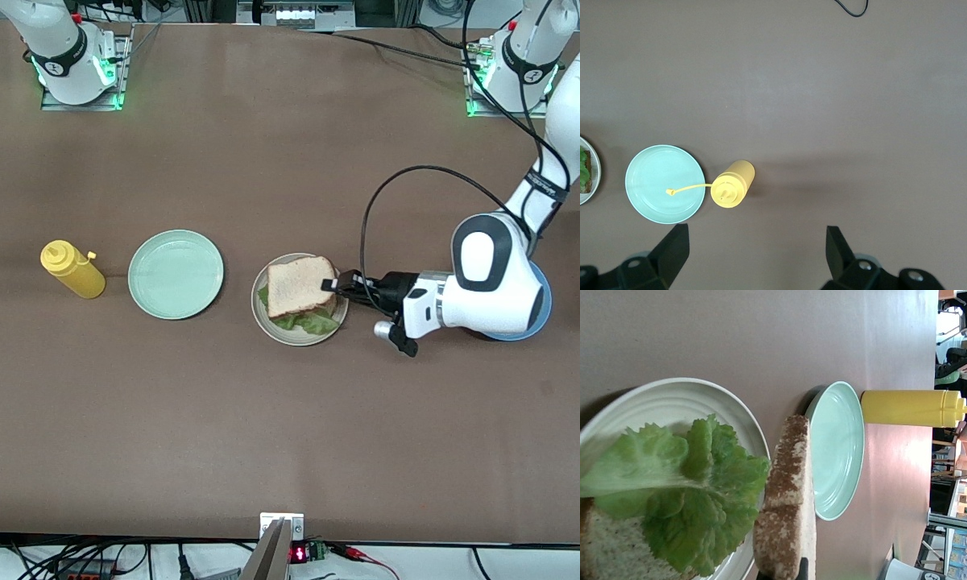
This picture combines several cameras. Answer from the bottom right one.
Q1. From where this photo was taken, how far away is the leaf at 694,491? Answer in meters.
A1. 0.217 m.

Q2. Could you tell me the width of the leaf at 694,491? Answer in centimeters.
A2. 10.5 cm.

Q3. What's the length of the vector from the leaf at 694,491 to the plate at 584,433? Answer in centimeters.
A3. 7.2 cm.

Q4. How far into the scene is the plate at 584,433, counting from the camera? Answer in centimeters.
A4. 18.7 cm.

